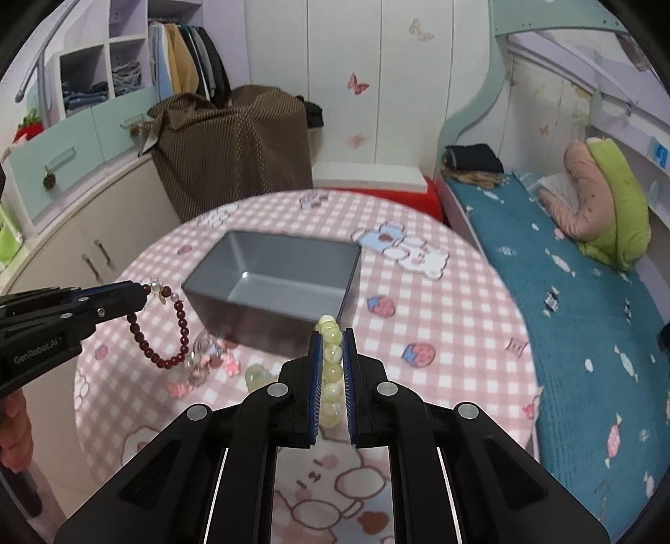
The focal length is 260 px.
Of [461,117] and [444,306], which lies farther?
[461,117]

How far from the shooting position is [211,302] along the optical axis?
196 millimetres

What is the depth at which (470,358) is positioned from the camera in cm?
21.3

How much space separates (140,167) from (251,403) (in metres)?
1.054

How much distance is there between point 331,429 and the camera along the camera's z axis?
177 millimetres

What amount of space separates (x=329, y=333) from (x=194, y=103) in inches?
50.86

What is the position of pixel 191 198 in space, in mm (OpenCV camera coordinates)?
(-586, -337, 942)

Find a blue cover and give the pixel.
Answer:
(586,293)

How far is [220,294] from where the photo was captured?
0.268 metres

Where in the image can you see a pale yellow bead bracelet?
(330, 368)

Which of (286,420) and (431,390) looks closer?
(286,420)

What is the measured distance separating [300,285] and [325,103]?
1.390 metres

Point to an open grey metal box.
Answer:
[272,280]

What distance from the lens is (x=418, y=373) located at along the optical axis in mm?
209

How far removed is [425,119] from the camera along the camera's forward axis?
1.223 metres

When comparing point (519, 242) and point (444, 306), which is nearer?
point (444, 306)

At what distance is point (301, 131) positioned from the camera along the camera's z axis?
1.011 m

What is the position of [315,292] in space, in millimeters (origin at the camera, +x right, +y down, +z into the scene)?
(-16, 15, 284)

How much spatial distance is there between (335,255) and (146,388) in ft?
0.784

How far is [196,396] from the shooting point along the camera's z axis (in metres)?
0.195
